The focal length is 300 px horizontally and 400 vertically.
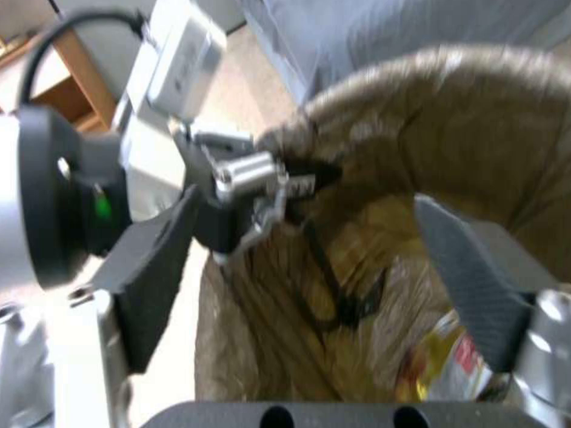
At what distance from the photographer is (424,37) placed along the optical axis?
602 millimetres

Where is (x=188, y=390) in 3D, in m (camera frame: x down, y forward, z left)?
(0.282, 0.635, 0.206)

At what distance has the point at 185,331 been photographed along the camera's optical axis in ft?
2.406

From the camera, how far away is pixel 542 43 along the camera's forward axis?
0.744 meters

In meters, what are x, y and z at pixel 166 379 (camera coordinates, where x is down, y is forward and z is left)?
(0.281, 0.676, 0.269)

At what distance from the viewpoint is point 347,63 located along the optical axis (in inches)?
22.94

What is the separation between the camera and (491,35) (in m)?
0.651

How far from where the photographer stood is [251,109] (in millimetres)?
1274

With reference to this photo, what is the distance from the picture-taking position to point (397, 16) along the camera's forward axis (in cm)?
58.1

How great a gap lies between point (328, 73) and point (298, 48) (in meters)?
0.141

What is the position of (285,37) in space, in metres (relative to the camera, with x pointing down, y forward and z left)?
(-0.338, 0.764, -0.001)

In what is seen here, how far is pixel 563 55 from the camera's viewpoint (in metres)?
0.747

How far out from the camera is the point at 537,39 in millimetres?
724
